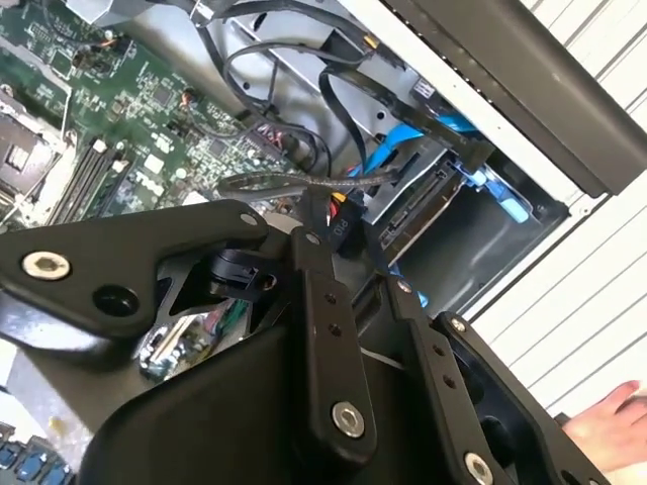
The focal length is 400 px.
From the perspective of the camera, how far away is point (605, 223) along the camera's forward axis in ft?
1.190

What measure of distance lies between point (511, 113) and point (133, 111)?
0.946 ft

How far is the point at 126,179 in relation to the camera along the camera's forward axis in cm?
34.9

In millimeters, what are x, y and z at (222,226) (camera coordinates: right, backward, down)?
(-25, -103, -4)

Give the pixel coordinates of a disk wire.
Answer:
(338, 228)

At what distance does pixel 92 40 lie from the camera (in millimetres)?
309

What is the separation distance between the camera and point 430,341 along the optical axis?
97 mm

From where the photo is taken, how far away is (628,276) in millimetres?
380

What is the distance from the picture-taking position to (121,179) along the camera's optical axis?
34.7cm

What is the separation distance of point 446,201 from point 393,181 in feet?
0.110

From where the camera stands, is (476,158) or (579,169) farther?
(579,169)

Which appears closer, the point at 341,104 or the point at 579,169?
the point at 579,169

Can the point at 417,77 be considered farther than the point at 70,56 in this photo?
No

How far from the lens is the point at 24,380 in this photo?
0.209ft

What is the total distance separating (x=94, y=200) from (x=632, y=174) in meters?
0.369

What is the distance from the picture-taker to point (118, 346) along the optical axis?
65 mm

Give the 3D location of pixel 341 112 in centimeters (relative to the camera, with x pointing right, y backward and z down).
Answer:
(1.1, -23.4, -7.5)

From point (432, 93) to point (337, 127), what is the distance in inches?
5.63
